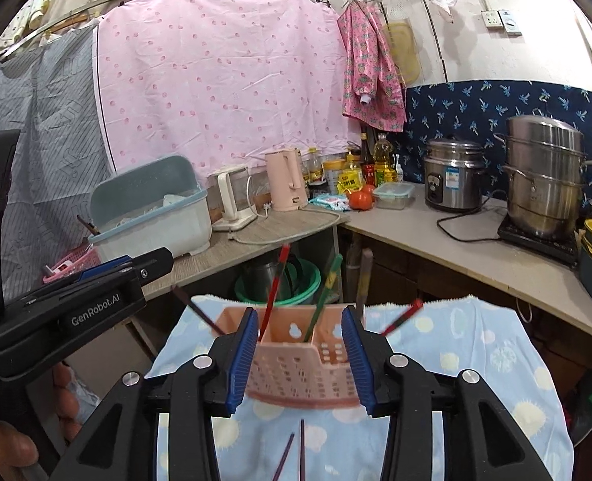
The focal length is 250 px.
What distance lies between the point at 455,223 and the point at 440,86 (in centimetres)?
66.4

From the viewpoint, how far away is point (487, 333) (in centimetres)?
31.6

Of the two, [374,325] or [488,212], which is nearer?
[374,325]

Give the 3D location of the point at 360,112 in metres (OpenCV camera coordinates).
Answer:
(0.310, -0.628, 1.073)

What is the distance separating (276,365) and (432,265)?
0.595m

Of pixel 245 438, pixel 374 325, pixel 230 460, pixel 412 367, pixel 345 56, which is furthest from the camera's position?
pixel 345 56

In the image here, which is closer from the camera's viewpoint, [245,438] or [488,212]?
[245,438]

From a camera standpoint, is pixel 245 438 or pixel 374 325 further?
pixel 374 325

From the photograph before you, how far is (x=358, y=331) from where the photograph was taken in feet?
0.313

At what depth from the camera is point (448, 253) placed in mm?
558

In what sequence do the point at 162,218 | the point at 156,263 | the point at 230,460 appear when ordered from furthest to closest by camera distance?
1. the point at 162,218
2. the point at 230,460
3. the point at 156,263

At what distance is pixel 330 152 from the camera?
1.222 meters

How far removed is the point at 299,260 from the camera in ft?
3.412

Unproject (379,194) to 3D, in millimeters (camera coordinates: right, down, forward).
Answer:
(318, -176, 902)

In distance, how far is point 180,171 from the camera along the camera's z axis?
0.786m

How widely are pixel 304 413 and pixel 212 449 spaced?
314mm

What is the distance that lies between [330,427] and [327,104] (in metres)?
1.300

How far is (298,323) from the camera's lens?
1.037 ft

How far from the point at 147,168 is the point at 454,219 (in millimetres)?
1052

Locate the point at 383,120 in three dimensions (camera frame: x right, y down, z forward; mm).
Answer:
(448, -631, 1135)

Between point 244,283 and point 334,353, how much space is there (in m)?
0.724

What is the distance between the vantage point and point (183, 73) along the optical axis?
2.403ft

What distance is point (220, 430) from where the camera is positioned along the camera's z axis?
27.6 cm
